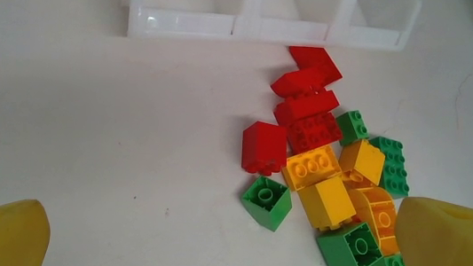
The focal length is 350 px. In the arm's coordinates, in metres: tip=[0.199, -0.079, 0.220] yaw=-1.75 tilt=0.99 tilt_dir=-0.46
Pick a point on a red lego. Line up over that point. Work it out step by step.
Red lego: at (264, 140)
Where the gripper would land: (117, 252)
Error right in the picture ≈ 0.116 m
Error up in the picture ≈ 0.092 m
Picture right, in the arm's axes = (cos(yaw), sin(yaw)) = (cos(-1.75), sin(-1.75)) = (-0.178, -0.984)
Picture up, in the arm's axes = (-sin(yaw), cos(yaw)) = (0.984, -0.178)
Move = error right × picture right + error up × picture up = 0.116 × (-0.178, -0.984) + 0.092 × (0.984, -0.178) = (0.070, -0.131) m
New position = tip + move = (0.199, -0.079) + (0.070, -0.131) = (0.269, -0.210) m
Length of the move = √(0.070² + (-0.131)²) = 0.149 m
Lined up before moving (within 0.02 m)? 0.149 ≥ 0.02, so no
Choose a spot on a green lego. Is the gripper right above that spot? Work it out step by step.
Green lego: at (266, 200)
Where the gripper would land: (117, 252)
Error right in the picture ≈ 0.119 m
Error up in the picture ≈ 0.041 m
Picture right, in the arm's axes = (cos(yaw), sin(yaw)) = (cos(-1.75), sin(-1.75)) = (-0.178, -0.984)
Picture up, in the arm's axes = (-sin(yaw), cos(yaw)) = (0.984, -0.178)
Move = error right × picture right + error up × picture up = 0.119 × (-0.178, -0.984) + 0.041 × (0.984, -0.178) = (0.019, -0.124) m
New position = tip + move = (0.199, -0.079) + (0.019, -0.124) = (0.218, -0.203) m
Length of the move = √(0.019² + (-0.124)²) = 0.125 m
Lined up (within 0.02 m)? 0.125 ≥ 0.02, so no
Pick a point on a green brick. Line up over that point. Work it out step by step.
Green brick: at (351, 125)
Where the gripper would land: (117, 252)
Error right in the picture ≈ 0.227 m
Error up in the picture ≈ 0.123 m
Picture right, in the arm's axes = (cos(yaw), sin(yaw)) = (cos(-1.75), sin(-1.75)) = (-0.178, -0.984)
Picture up, in the arm's axes = (-sin(yaw), cos(yaw)) = (0.984, -0.178)
Move = error right × picture right + error up × picture up = 0.227 × (-0.178, -0.984) + 0.123 × (0.984, -0.178) = (0.081, -0.245) m
New position = tip + move = (0.199, -0.079) + (0.081, -0.245) = (0.280, -0.324) m
Length of the move = √(0.081² + (-0.245)²) = 0.258 m
Lined up before moving (within 0.02 m)? 0.258 ≥ 0.02, so no
